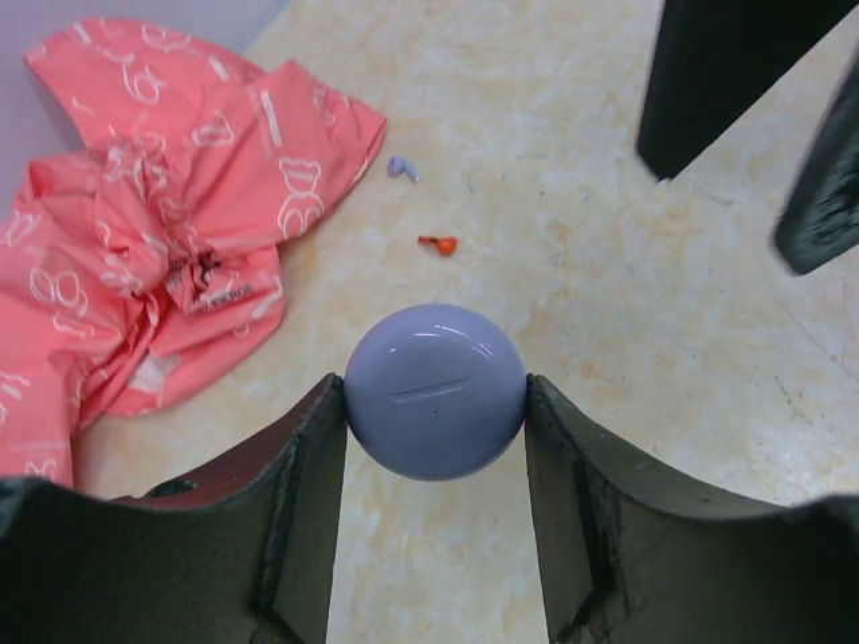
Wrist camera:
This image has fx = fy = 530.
the lavender disc depth (from camera): 129 mm
gripper opening for the lavender disc: 46 mm
